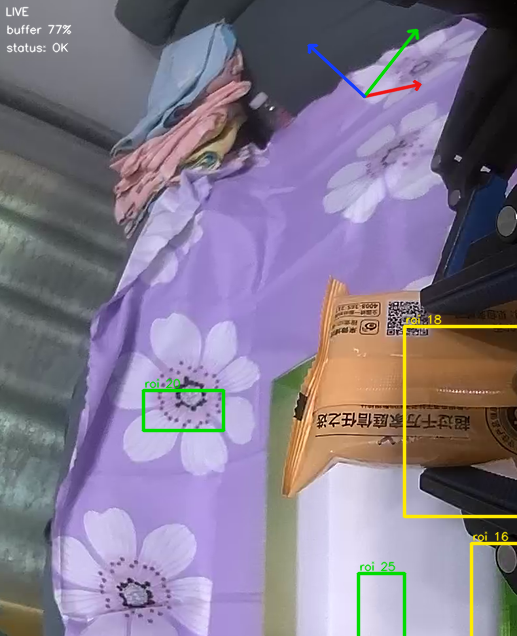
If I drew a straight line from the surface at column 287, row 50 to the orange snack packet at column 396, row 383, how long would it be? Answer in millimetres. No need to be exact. 832
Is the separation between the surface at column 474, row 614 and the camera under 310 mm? yes
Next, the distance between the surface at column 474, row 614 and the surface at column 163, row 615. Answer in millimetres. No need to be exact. 410
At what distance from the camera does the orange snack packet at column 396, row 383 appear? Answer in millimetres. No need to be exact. 106
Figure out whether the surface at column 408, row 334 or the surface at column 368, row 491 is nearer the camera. surface at column 408, row 334
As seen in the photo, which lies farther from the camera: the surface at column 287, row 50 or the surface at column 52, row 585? surface at column 287, row 50
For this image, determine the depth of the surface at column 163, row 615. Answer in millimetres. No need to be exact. 413
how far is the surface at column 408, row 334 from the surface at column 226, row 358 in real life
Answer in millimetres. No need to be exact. 484
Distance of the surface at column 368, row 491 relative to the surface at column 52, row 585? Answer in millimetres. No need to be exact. 446
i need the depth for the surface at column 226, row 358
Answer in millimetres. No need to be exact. 587
